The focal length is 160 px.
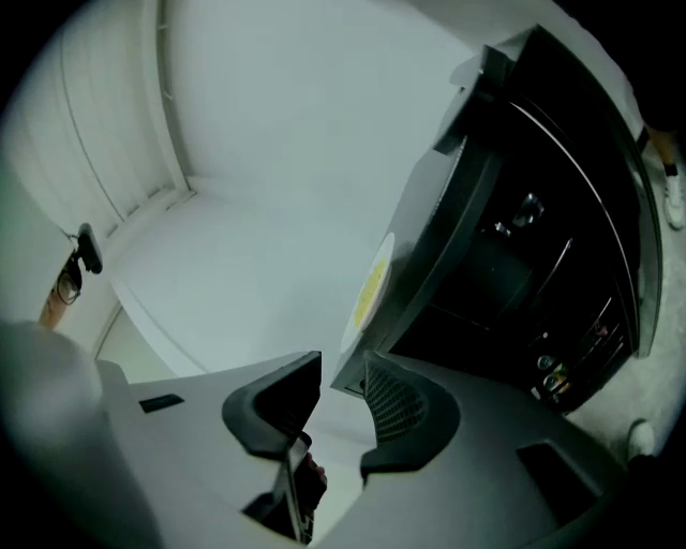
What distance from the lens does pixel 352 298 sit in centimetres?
85.6

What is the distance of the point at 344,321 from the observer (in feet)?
2.580

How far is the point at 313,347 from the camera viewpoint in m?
0.698
